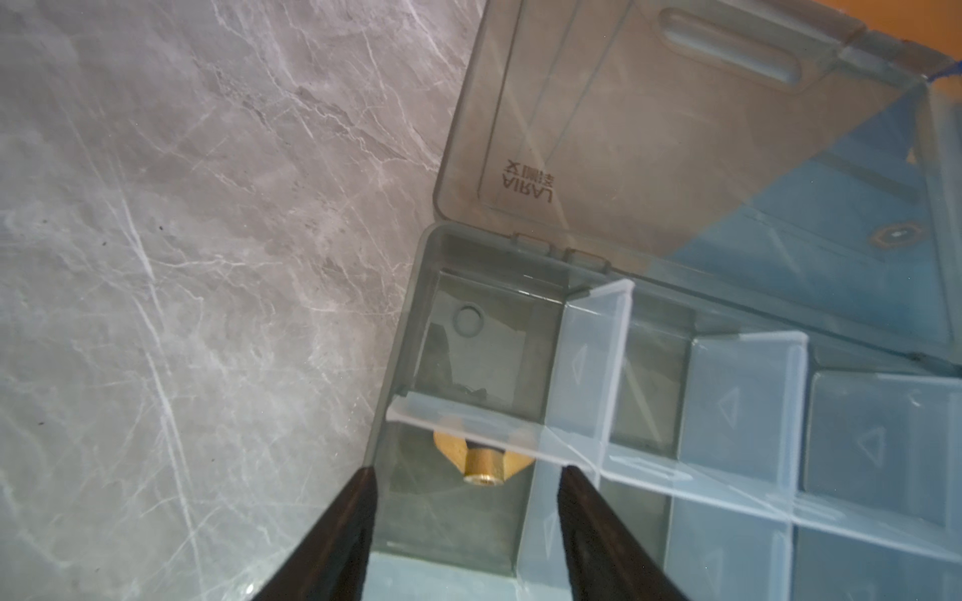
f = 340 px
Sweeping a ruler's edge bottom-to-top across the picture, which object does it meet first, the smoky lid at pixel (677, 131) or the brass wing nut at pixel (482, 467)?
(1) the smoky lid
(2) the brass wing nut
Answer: (2)
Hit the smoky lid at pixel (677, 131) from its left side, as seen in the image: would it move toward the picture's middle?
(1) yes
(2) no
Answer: (2)
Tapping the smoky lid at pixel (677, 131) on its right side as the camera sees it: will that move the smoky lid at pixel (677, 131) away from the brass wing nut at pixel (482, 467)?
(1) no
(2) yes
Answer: (1)
